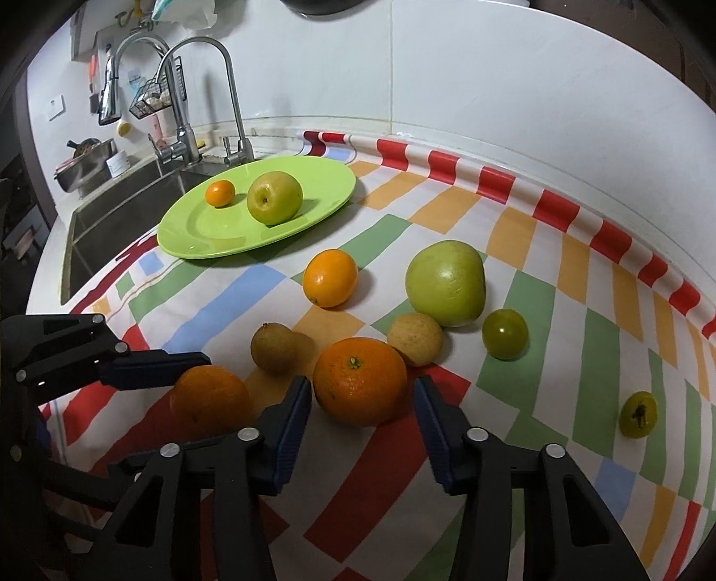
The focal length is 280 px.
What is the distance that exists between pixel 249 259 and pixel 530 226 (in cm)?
27.3

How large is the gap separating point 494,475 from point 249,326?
156 millimetres

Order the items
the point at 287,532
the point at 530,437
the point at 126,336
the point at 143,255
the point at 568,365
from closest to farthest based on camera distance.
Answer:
the point at 287,532 < the point at 530,437 < the point at 568,365 < the point at 126,336 < the point at 143,255

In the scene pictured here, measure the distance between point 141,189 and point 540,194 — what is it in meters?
0.78

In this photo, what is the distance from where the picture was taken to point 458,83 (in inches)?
8.63

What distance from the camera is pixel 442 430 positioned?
81 millimetres

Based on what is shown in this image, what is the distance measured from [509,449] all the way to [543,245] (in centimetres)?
22.2

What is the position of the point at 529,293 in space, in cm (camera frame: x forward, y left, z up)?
(17.9, -12.5, 1.0)

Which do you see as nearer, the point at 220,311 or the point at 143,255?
the point at 220,311

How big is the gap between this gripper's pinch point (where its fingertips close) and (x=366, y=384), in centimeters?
2.5

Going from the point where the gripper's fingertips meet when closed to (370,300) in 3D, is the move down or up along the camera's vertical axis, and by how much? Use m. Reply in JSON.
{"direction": "up", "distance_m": 0.041}

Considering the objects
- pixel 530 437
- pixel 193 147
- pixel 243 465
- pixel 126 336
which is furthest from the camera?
pixel 193 147

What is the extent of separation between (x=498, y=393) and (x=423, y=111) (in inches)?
12.59

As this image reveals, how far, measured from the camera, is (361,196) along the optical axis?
27.5 cm

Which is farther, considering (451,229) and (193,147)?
(193,147)

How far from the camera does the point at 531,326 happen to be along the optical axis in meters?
0.16

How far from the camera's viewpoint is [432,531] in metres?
0.09

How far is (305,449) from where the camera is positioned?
11.6 centimetres

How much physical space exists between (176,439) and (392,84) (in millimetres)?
411

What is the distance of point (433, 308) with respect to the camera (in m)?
0.14

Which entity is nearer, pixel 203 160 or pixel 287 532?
pixel 287 532

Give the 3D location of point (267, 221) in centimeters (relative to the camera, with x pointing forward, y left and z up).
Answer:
(21.7, 8.0, 7.3)

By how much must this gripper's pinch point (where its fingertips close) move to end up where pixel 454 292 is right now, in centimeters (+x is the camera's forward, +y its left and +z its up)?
(0.2, -4.5, 4.4)

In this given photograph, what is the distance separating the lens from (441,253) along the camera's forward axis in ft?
0.46

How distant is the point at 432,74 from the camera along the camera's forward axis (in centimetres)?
22.8

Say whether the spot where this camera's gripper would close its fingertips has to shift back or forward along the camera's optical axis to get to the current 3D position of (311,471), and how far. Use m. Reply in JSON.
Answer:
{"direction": "back", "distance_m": 0.020}

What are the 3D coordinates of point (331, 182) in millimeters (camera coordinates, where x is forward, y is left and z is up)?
(272, 33, 134)
